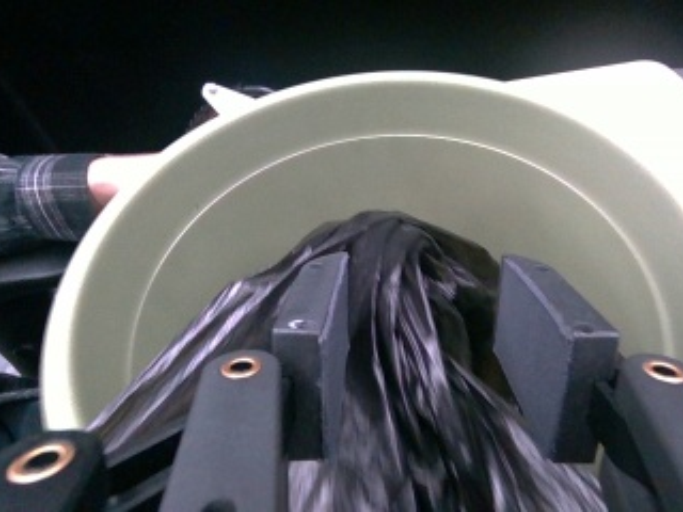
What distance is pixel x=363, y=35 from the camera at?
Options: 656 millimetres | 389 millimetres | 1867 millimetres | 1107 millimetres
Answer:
1107 millimetres
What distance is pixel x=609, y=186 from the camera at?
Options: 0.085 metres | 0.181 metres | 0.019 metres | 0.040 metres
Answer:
0.181 metres
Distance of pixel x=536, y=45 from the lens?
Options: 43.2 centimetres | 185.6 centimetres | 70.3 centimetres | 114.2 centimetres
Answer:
114.2 centimetres
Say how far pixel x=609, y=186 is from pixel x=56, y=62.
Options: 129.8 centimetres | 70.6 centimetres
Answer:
129.8 centimetres
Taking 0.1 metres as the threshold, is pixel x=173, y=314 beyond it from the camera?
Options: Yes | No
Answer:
Yes
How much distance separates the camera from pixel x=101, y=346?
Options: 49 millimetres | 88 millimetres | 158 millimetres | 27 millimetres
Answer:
158 millimetres
